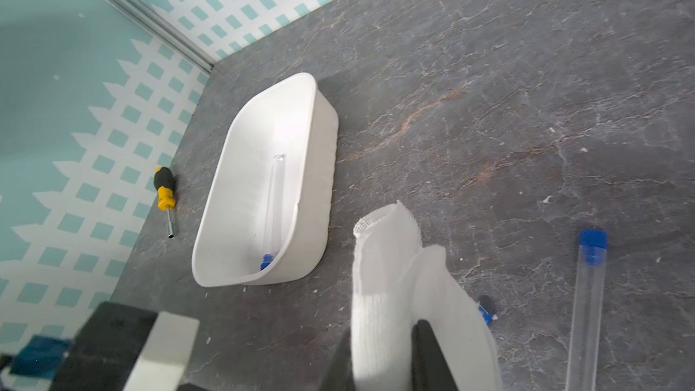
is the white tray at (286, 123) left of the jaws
yep
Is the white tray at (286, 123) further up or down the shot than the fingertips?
up
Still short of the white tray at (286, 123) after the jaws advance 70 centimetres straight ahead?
nope
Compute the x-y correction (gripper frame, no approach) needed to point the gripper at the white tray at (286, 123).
left: 14.9 centimetres, down: 4.8 centimetres
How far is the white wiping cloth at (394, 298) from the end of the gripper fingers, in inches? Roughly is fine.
1 inch
